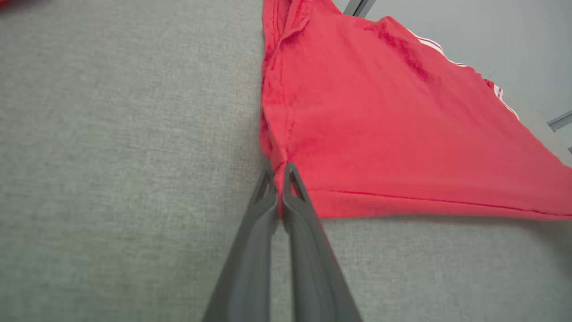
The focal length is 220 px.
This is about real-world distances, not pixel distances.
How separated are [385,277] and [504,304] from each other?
113 mm

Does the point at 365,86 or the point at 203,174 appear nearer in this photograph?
the point at 203,174

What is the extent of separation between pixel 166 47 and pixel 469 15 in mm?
793

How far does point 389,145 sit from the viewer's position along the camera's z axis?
184mm

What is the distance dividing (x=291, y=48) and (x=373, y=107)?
0.316 ft

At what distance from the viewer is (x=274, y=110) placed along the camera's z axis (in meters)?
0.16

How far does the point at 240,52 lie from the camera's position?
185 millimetres

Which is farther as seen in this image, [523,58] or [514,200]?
[523,58]

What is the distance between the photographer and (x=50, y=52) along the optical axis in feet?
0.43

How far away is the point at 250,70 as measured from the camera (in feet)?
0.58

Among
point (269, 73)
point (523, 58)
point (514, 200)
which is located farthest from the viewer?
point (523, 58)

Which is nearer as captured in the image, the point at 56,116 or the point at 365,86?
the point at 56,116

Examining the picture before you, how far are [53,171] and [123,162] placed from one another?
31mm

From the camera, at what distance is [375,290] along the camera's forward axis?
0.13m

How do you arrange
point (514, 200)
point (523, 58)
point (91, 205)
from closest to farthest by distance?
point (91, 205), point (514, 200), point (523, 58)

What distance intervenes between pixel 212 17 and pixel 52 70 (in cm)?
13.0

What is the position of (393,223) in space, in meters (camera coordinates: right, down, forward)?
(0.075, 0.048, 0.152)

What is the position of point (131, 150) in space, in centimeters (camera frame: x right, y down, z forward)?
(-8.4, -0.2, 11.9)

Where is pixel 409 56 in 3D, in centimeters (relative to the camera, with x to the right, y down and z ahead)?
(16.2, -12.7, 28.0)

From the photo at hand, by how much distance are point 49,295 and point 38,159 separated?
0.212ft

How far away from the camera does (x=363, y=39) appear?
0.27 m

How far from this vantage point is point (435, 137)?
209mm

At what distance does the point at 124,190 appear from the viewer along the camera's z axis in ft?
0.36
